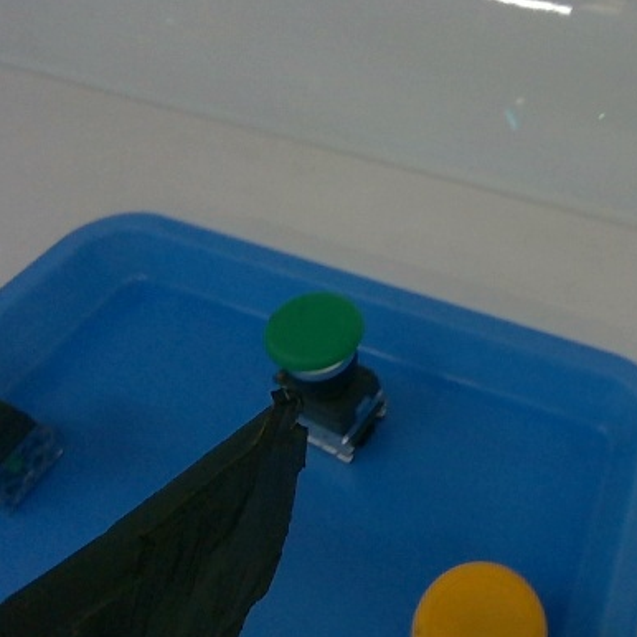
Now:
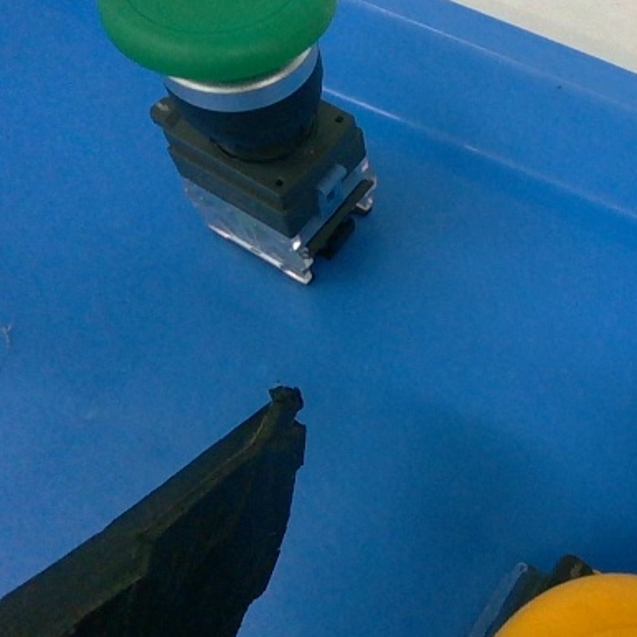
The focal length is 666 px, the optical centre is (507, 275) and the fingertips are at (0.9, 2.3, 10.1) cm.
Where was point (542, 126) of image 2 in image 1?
[480, 360]
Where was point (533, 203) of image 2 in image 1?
[480, 403]
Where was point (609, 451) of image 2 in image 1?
[524, 545]
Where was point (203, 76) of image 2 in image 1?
[305, 369]
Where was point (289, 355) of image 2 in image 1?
[339, 503]
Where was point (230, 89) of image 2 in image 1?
[316, 372]
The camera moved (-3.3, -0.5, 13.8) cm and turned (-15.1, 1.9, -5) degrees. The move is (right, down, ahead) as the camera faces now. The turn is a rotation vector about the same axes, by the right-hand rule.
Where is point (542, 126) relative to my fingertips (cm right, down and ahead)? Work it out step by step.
Same point in image 1: (480, 360)
Lens distortion: small
Without the rotation = (480, 360) rotated by (15.1, -1.9, 5) degrees = (458, 180)
Disparity in x = 458 - 542 = -84 px
Pixels from centre = 458 - 507 = -49 px
Depth = (focal length * move right - pixels from centre * move ahead) / disparity = (666 * (-3.3) - (-49) * 13.8) / (-84) = (-2197.8 - (-676.2)) / (-84) = -1521.6 / (-84) = 18.1 cm
Right of the camera = (x - centre x) * depth / focal length = (542 - 507) * 18.1 / 666 = 1.0 cm
Down from the camera = (y - centre y) * depth / focal length = (126 - 275) * 18.1 / 666 = -4.0 cm
Offset = (right, down, depth) - fingertips = (1.0, -4.0, 18.1) - (0.9, 2.3, 10.1) = (0.1, -6.3, 8.0) cm
If I closed now, would that point be between the fingertips? no
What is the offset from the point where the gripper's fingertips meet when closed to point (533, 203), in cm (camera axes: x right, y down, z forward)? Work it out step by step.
Same point in image 1: (480, 403)
Lens distortion: small
Without the rotation = (480, 403) rotated by (15.1, -1.9, 5) degrees = (455, 222)
Disparity in x = 455 - 533 = -78 px
Pixels from centre = 455 - 507 = -52 px
Depth = (focal length * move right - pixels from centre * move ahead) / disparity = (666 * (-3.3) - (-52) * 13.8) / (-78) = (-2197.8 - (-717.6)) / (-78) = -1480.2 / (-78) = 19.0 cm
Right of the camera = (x - centre x) * depth / focal length = (533 - 507) * 19.0 / 666 = 0.7 cm
Down from the camera = (y - centre y) * depth / focal length = (203 - 275) * 19.0 / 666 = -2.1 cm
Offset = (right, down, depth) - fingertips = (0.7, -2.1, 19.0) - (0.9, 2.3, 10.1) = (-0.2, -4.4, 8.9) cm
If I closed now, would that point be between the fingertips? no
